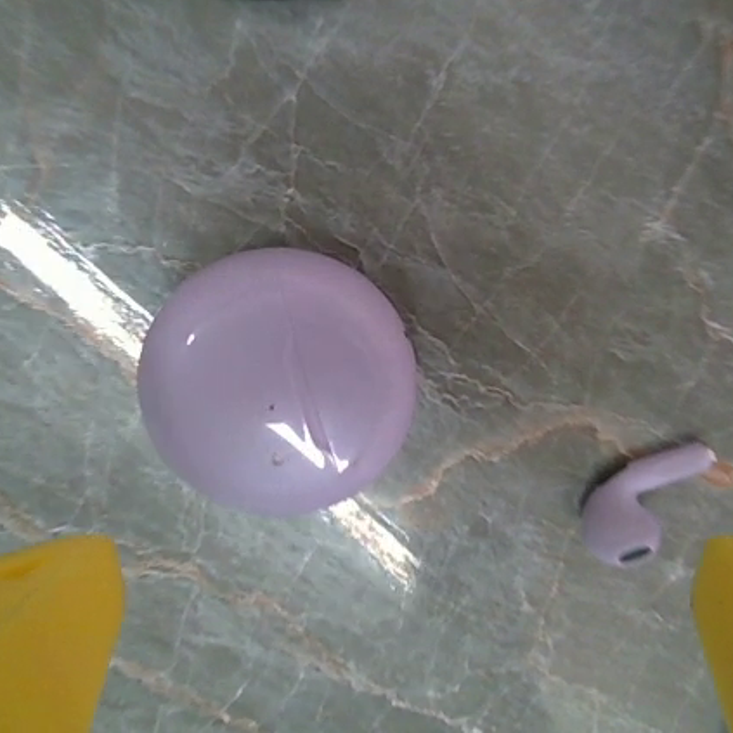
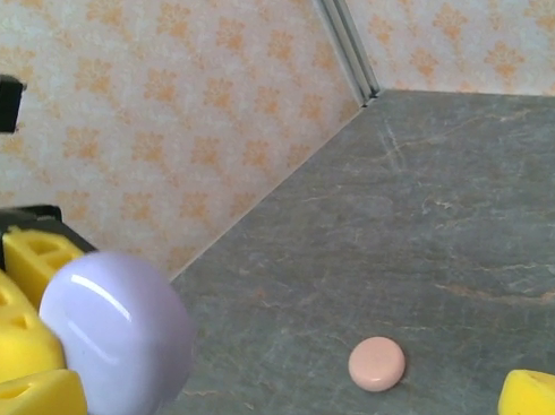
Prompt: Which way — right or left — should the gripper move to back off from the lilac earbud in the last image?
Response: right

